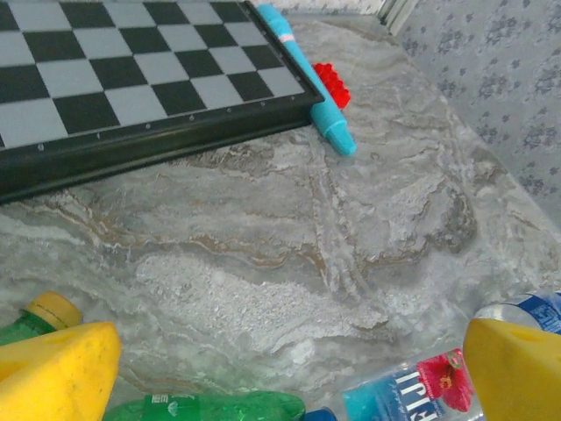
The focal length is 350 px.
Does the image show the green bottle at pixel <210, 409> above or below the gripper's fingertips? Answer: below
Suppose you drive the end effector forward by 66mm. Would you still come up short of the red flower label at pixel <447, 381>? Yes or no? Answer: yes
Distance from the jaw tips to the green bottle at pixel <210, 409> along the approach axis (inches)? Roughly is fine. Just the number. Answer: 2
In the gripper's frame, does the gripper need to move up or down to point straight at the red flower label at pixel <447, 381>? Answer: down
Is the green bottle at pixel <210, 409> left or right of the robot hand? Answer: left
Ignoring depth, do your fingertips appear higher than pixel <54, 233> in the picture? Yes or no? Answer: no
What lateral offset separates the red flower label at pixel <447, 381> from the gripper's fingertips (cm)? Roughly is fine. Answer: right by 12
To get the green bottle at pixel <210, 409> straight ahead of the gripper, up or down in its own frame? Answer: down
